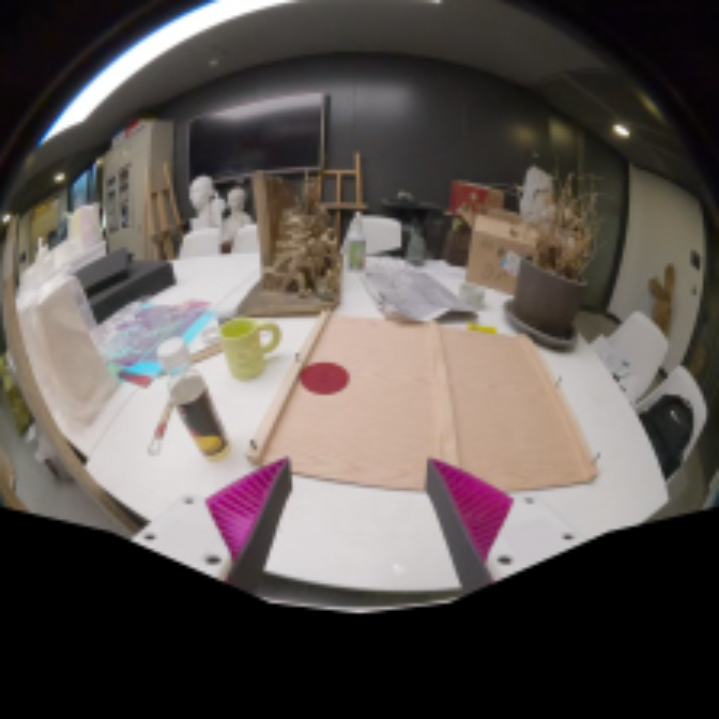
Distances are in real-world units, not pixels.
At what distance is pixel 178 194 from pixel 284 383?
3.238 m

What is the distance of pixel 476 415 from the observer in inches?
17.96

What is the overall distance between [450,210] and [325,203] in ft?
3.685

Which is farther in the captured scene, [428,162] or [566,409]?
[428,162]

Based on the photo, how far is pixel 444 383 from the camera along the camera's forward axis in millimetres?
500

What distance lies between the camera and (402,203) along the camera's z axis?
6.369ft

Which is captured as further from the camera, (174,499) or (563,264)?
(563,264)

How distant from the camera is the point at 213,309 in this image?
0.753m

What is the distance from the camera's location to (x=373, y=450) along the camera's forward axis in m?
0.395

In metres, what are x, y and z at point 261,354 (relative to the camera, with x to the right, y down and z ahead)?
(-0.192, -0.006, 0.518)

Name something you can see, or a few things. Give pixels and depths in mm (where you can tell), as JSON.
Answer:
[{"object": "brown cardboard sheet", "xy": [425, 399], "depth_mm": 490}, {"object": "dark can", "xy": [200, 415], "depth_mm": 310}, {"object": "green mug", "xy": [248, 345], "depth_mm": 477}, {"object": "small red disc", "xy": [325, 380], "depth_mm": 518}, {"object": "white worktop", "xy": [386, 531], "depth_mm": 295}, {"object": "wooden model", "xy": [306, 242]}]

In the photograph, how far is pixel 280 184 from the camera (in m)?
0.778

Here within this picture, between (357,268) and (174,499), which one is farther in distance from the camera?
(357,268)

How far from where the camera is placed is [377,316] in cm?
74.9

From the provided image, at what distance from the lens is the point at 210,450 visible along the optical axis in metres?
0.343

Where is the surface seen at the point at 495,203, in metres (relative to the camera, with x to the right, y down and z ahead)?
(1.086, -1.243, 1.815)

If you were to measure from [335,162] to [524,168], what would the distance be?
1.861 meters

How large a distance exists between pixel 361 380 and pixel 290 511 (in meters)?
0.280
